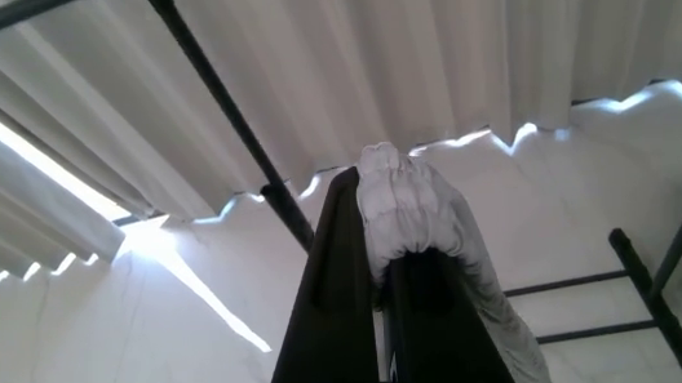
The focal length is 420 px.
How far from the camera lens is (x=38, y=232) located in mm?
1740

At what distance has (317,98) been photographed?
1.450m

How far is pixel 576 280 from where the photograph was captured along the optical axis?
1.201 metres

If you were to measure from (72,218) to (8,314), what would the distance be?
2.050 ft

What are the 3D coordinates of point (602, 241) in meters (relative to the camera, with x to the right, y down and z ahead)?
(0.775, 0.149, 1.255)

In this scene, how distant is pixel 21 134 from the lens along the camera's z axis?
1420mm

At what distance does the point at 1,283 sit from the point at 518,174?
240.7 cm

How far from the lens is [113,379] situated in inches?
58.54

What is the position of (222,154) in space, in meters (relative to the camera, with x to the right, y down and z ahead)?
(-0.456, -0.145, 1.618)

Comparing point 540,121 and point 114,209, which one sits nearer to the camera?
point 540,121

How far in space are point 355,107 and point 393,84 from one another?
15.4cm

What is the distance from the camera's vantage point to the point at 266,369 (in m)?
1.332

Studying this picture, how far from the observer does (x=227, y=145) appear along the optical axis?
158.6cm

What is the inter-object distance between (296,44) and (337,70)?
0.532 ft

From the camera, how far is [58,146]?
148.2 centimetres

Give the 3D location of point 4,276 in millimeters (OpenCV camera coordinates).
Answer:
(-1664, 422, 2018)

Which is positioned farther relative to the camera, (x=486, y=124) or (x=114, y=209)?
(x=114, y=209)

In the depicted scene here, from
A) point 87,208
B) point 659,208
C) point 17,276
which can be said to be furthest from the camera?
point 17,276

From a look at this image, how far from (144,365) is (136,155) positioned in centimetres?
77.1

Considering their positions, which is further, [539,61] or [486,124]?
[486,124]

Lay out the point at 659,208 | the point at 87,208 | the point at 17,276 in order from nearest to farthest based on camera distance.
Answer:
the point at 659,208, the point at 87,208, the point at 17,276

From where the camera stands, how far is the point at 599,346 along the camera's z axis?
1.085m

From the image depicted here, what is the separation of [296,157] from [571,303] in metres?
1.041
